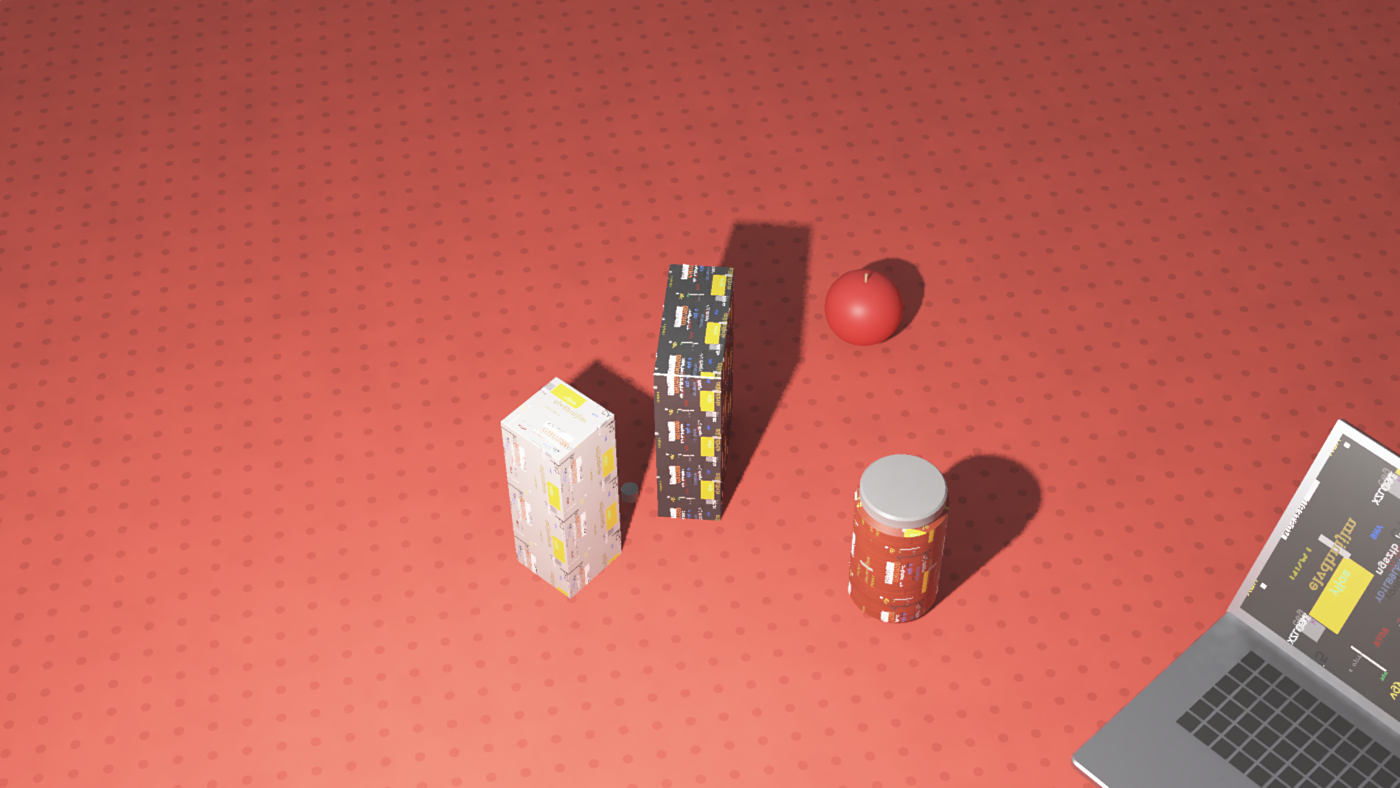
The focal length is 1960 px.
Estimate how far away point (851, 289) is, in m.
2.028
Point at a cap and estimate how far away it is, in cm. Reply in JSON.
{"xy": [629, 492], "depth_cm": 192.4}
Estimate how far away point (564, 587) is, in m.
1.846
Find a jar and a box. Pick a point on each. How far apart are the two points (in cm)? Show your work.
Jar: pixel (898, 538), depth ≈ 173.3 cm
Box: pixel (563, 486), depth ≈ 173.3 cm
Offset in the image plane ≈ 29.9 cm
Depth offset = 173.3 − 173.3 = 0.0 cm
Straight-line distance = √(offset in the image plane² + depth offset²) = √(29.9² + 0.0²) = 29.9 cm
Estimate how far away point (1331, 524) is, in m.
1.751
